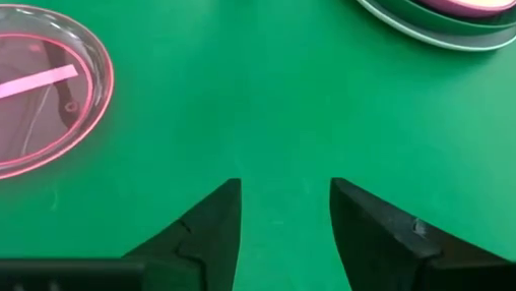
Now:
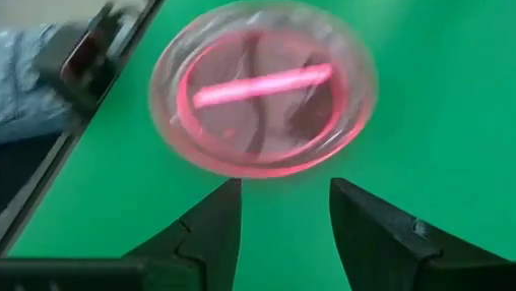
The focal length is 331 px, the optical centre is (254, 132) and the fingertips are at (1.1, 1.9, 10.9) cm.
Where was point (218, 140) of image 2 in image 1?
out of view
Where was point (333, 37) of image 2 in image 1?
[64, 34]
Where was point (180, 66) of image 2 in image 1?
out of view
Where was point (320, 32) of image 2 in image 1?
[51, 29]
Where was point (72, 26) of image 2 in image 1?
out of view
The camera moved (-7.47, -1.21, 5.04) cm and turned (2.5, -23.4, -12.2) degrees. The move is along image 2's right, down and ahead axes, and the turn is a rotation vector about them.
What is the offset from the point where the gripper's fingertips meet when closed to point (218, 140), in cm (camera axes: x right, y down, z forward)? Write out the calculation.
Match in image 1: out of view, so can't triangulate
Depth by eye ~ 23.2 cm
Right of the camera = (x - centre x) * depth / focal length = (218 - 254) * 23.2 / 331 = -2.5 cm
Down from the camera = (y - centre y) * depth / focal length = (140 - 132) * 23.2 / 331 = 0.6 cm
From the fingertips = (right, down, depth) - fingertips = (-2.5, 0.6, 23.2) - (1.1, 1.9, 10.9) = (-3.6, -1.3, 12.3) cm
Between the fingers? no
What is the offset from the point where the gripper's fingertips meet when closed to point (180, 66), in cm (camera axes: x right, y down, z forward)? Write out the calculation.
Match in image 1: out of view, so can't triangulate
Depth by eye ~ 26.3 cm
Right of the camera = (x - centre x) * depth / focal length = (180 - 254) * 26.3 / 331 = -5.9 cm
Down from the camera = (y - centre y) * depth / focal length = (66 - 132) * 26.3 / 331 = -5.2 cm
From the fingertips = (right, down, depth) - fingertips = (-5.9, -5.2, 26.3) - (1.1, 1.9, 10.9) = (-7.0, -7.1, 15.4) cm
Between the fingers? no
